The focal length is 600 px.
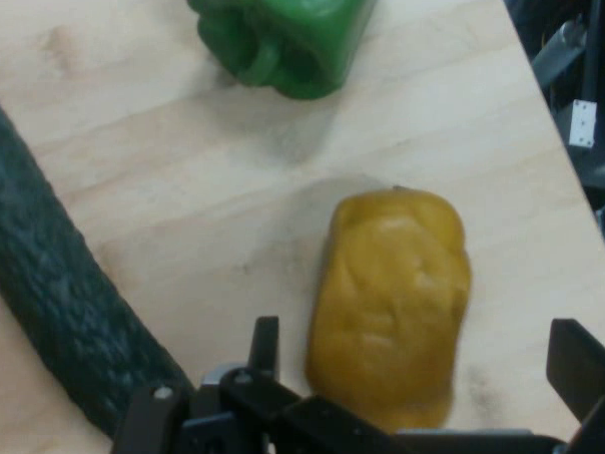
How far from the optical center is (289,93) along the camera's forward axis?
246 mm

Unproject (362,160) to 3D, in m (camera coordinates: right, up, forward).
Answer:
(0.025, 0.027, 0.249)

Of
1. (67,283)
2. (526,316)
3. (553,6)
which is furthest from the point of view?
(553,6)

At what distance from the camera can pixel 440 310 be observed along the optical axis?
0.636ft

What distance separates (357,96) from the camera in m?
0.252

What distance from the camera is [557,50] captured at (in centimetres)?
60.4

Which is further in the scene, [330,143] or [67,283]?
[330,143]

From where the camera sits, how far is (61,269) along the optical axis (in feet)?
0.696

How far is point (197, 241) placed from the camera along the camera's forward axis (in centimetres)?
24.5

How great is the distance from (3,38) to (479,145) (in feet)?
0.664

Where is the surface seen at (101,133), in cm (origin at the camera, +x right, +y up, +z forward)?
(-8.2, 3.8, 25.1)

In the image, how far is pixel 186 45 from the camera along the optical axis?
25.5 cm

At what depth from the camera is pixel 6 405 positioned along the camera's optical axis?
24.0 cm

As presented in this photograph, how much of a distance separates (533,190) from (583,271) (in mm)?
37

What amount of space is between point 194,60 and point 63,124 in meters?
0.060

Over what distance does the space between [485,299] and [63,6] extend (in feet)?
0.695

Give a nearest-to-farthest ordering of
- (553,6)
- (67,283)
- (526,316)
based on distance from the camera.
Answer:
(67,283) < (526,316) < (553,6)

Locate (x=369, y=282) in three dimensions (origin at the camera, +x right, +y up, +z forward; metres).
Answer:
(0.022, -0.018, 0.196)

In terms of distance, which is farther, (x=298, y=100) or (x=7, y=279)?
(x=298, y=100)

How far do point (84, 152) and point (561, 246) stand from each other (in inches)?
7.74

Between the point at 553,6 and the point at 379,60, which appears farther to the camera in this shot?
the point at 553,6

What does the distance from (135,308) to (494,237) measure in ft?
0.480

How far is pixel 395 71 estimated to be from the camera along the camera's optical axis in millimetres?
253
